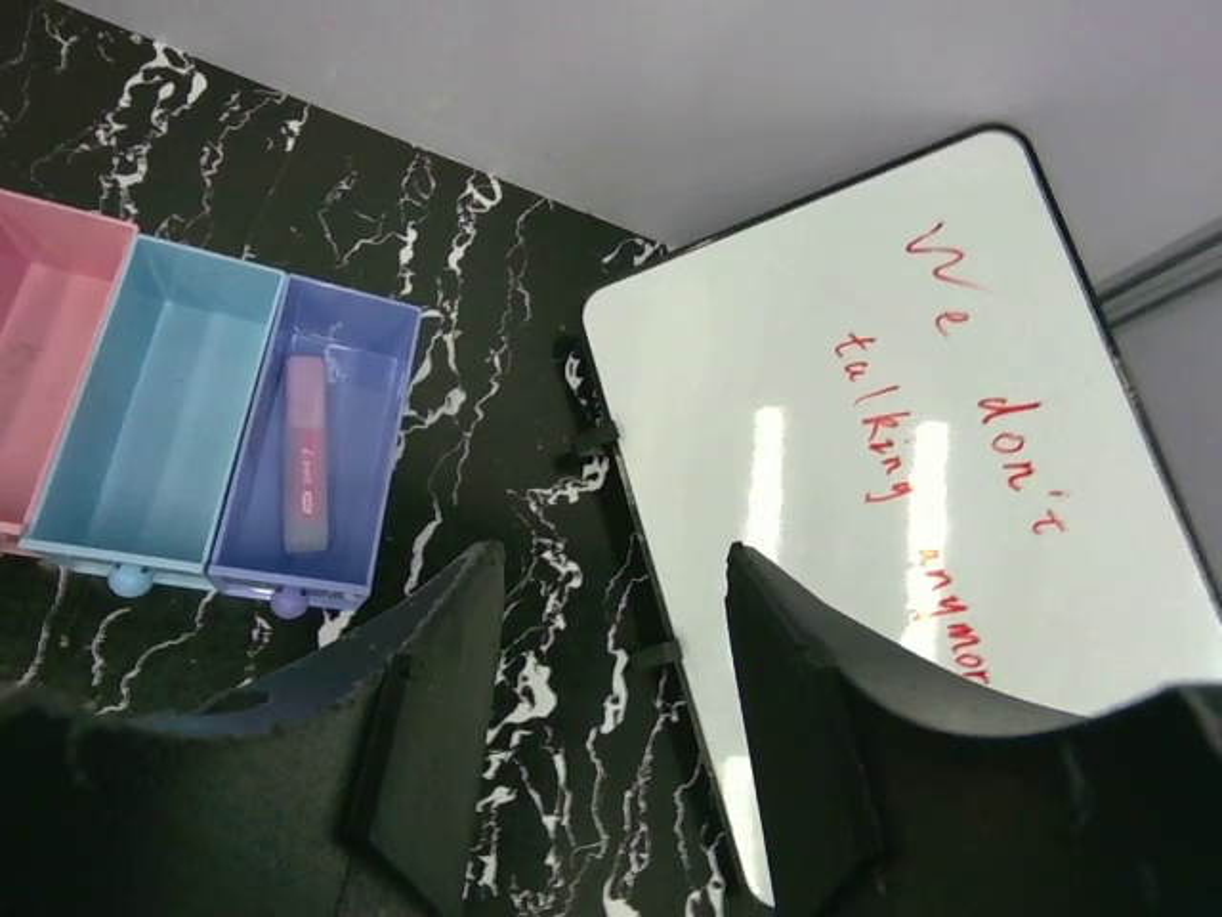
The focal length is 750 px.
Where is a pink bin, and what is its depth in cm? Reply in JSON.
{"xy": [62, 253], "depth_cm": 41.2}
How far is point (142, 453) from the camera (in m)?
0.417
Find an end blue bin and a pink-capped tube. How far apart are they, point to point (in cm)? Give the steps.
End blue bin: pixel (358, 335), depth ≈ 46.2 cm
Pink-capped tube: pixel (308, 533), depth ≈ 42.2 cm
Difference in the image plane ≈ 12.0 cm
Depth difference = 46.2 − 42.2 = 4.0 cm
Distance = √(difference in the image plane² + depth difference²) = √(12.0² + 4.0²) = 12.6 cm
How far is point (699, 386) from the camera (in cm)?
48.6
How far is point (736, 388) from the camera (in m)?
0.479
